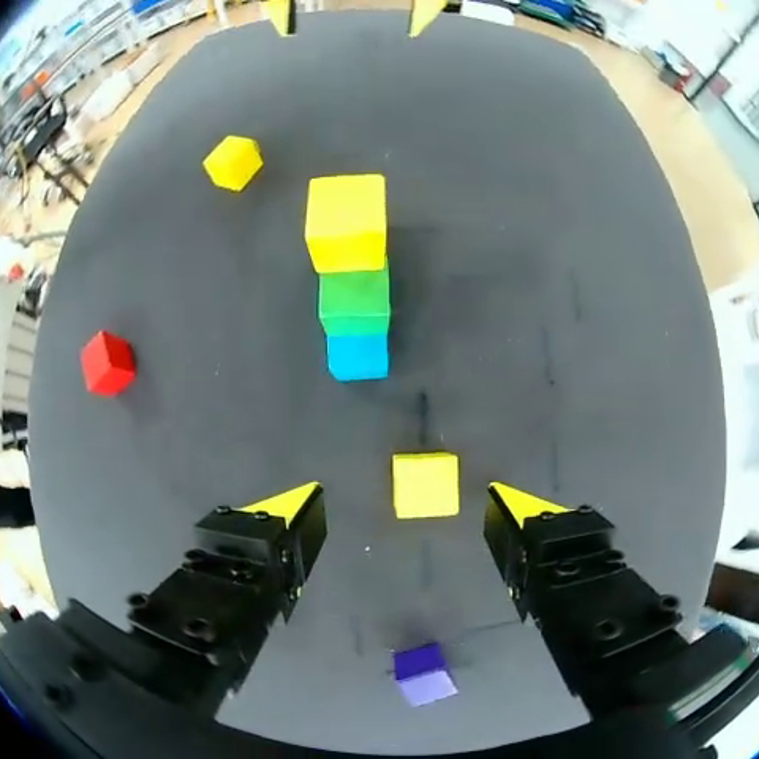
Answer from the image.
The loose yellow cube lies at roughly 152 millimeters from the camera.
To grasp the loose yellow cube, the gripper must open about 32 millimeters.
